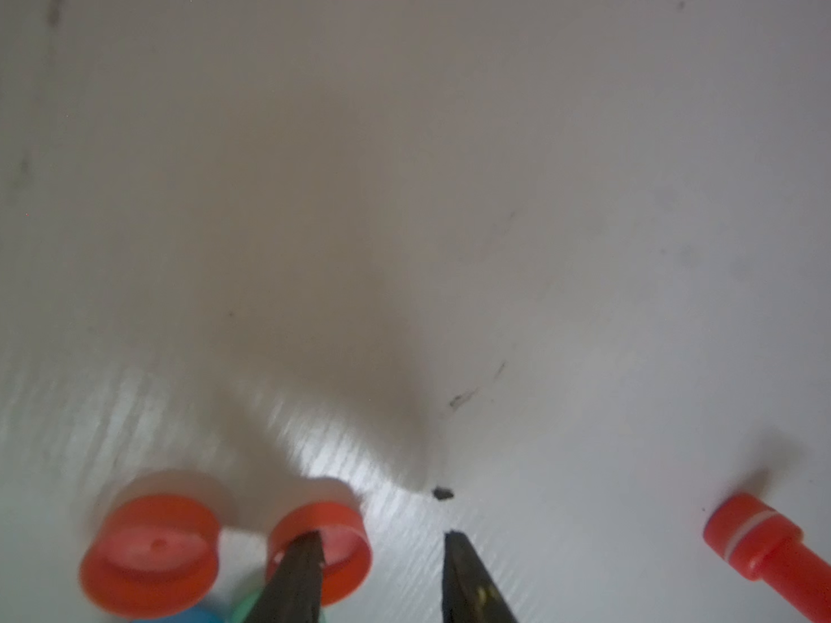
Operator: is the cap at x=148, y=570 more right than the gripper fingers
Return a boolean.
Robot: False
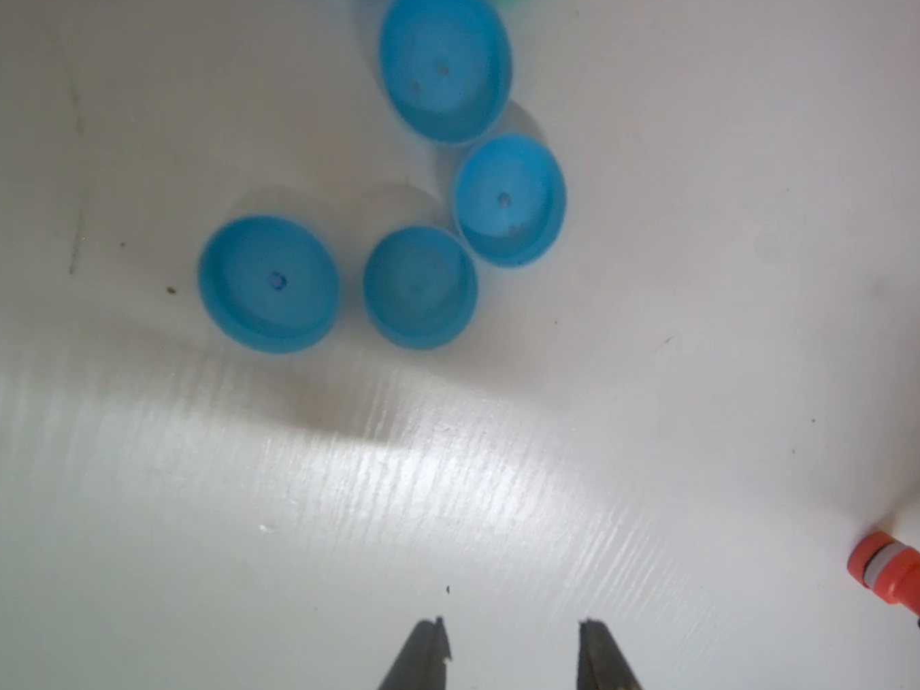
Operator: is the cap at x=266, y=273 more right than the gripper fingers
Return a boolean.
Robot: False
